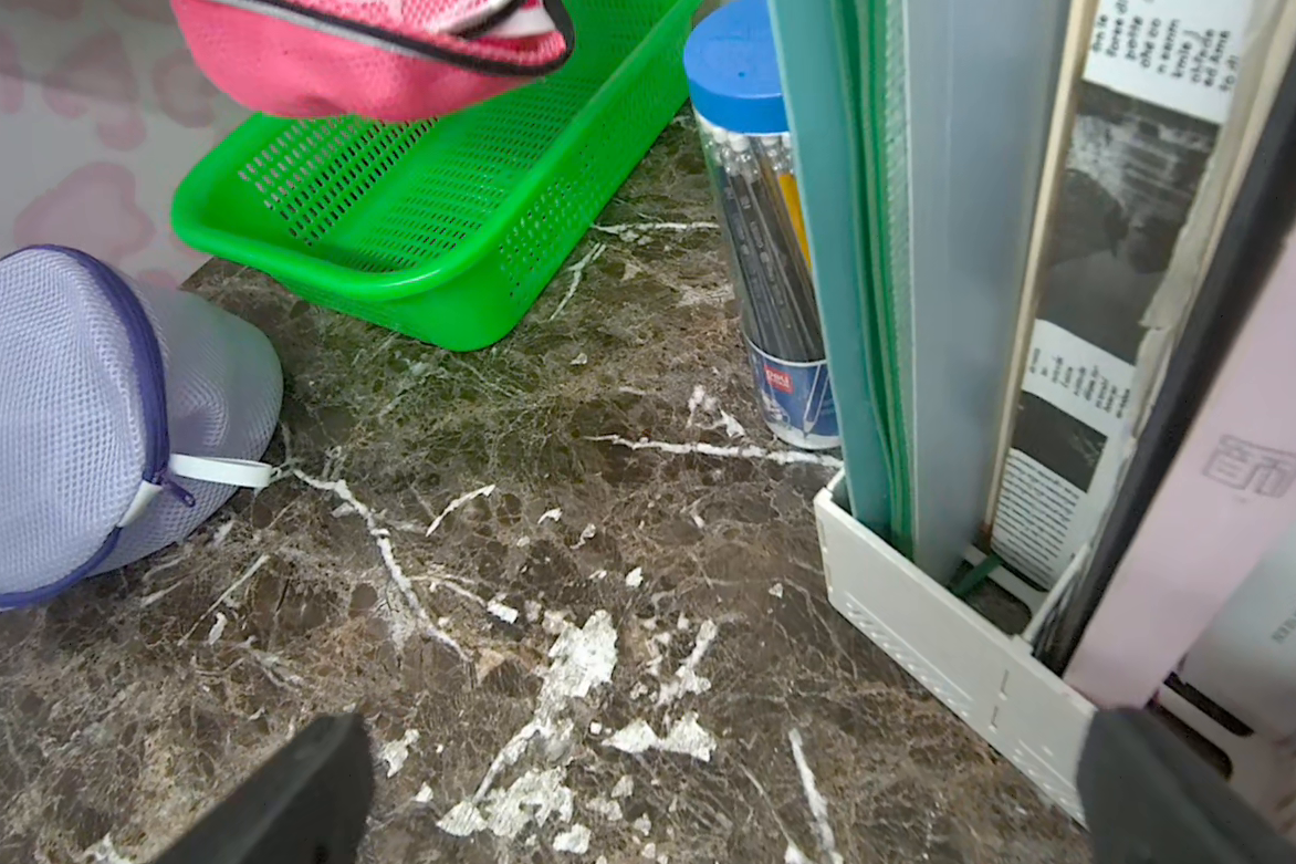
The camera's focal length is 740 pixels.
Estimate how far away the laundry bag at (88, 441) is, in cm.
37.7
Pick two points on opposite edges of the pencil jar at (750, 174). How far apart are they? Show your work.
True span ≈ 20.7 cm
Edge pixels: (721, 7), (799, 447)
Span in the image = √((799 − 721)² + (447 − 7)²) = 447 px
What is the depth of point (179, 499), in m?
0.391
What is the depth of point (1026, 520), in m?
0.305
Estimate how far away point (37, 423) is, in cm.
37.4
